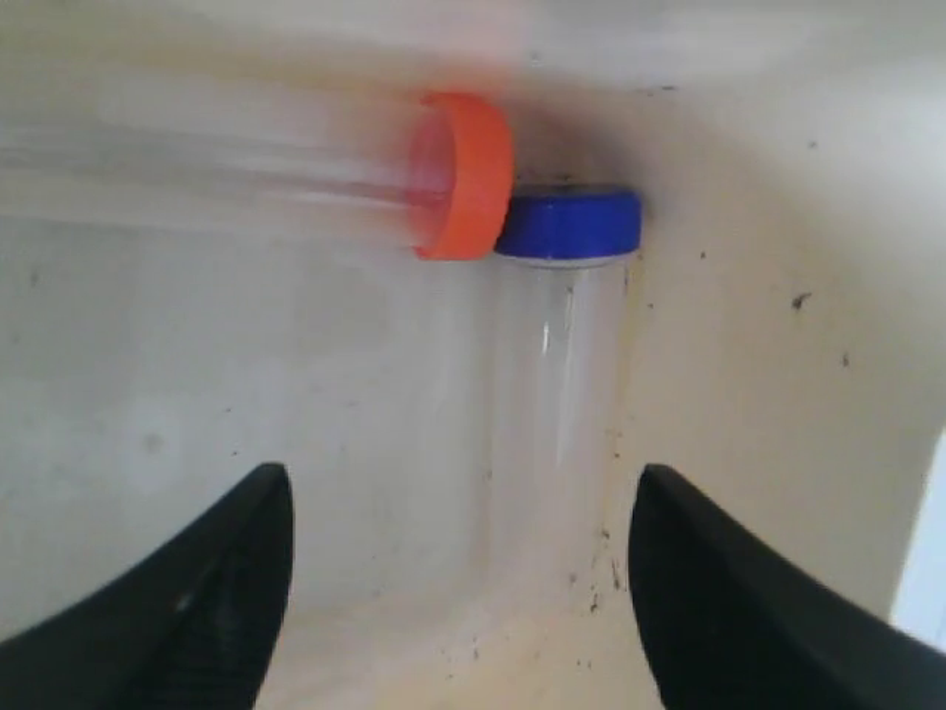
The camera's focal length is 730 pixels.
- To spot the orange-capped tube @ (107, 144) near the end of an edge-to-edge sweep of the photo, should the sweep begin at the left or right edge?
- right
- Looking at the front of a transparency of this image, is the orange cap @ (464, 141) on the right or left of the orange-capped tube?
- right
